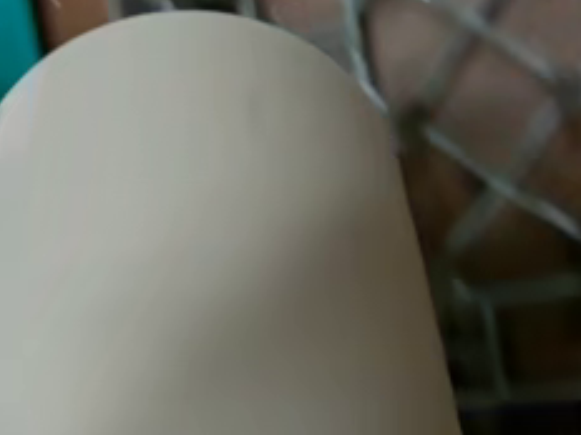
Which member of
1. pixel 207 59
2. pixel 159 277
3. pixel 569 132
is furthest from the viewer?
pixel 569 132

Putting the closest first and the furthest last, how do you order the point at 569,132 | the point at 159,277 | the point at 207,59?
the point at 159,277
the point at 207,59
the point at 569,132

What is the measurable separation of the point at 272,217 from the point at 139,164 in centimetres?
1.6

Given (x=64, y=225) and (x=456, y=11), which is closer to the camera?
(x=64, y=225)

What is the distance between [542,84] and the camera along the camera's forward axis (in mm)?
285

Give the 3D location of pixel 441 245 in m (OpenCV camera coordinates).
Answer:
(0.052, 0.010, 0.300)

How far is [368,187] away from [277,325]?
0.026 m

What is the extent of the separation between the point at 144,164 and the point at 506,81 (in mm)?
222

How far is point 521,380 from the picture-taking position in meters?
0.299

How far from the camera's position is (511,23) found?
285 mm

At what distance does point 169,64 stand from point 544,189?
0.705ft

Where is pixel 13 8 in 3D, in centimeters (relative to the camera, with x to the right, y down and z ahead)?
(-11.4, -8.6, 32.4)

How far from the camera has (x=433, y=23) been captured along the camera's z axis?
0.289m

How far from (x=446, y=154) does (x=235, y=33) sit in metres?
0.199

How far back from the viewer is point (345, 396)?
7.7 centimetres

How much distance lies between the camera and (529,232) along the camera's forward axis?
0.956 feet

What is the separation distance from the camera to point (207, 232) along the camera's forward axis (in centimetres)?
8.3

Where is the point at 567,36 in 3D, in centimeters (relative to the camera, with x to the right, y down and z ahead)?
(9.0, -6.0, 28.2)

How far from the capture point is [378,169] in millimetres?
104

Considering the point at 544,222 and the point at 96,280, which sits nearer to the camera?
the point at 96,280

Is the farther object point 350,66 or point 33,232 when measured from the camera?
point 350,66

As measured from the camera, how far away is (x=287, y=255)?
8.4cm
